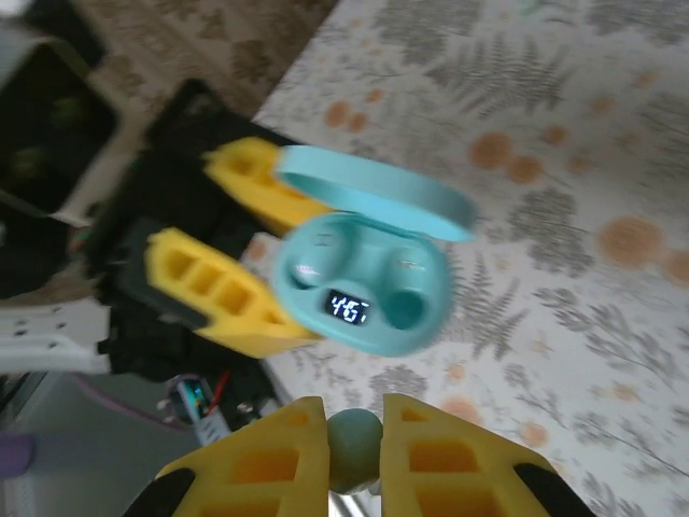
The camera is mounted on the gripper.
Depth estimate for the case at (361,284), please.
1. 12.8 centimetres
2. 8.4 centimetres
1
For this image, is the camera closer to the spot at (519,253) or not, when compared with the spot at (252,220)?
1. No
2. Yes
1
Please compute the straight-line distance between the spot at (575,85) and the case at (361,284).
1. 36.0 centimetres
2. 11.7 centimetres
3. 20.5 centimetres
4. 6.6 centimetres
1
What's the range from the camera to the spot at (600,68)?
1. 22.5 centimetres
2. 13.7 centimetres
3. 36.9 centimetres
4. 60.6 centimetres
3
